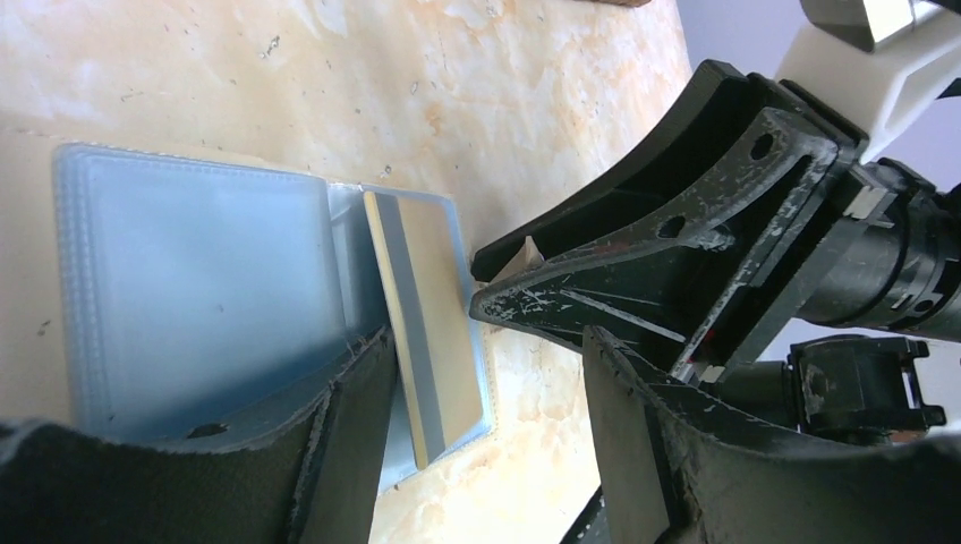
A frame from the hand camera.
What's the horizontal offset of the tan-gold credit card at x=428, y=323 from the tool tip in this view? Measure in centimetres.
left: 2.0 cm
